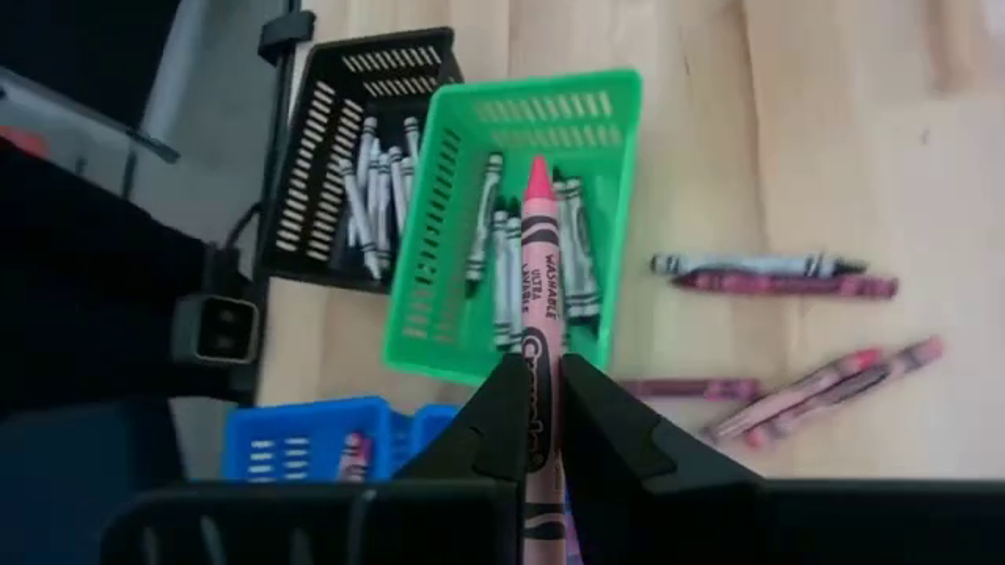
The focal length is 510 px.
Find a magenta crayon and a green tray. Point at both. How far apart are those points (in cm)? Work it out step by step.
Magenta crayon: pixel (916, 355), depth ≈ 21.0 cm
Green tray: pixel (562, 118), depth ≈ 26.6 cm
Difference across the image ≈ 18.2 cm
Depth difference = 26.6 - 21.0 = 5.6 cm
Distance = √(difference across the image² + depth difference²) = √(18.2² + 5.6²) = 19.0 cm
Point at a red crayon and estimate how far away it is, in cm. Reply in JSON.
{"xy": [713, 281], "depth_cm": 24.3}
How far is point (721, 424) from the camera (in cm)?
23.3
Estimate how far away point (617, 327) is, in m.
0.27
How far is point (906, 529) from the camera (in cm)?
3.6
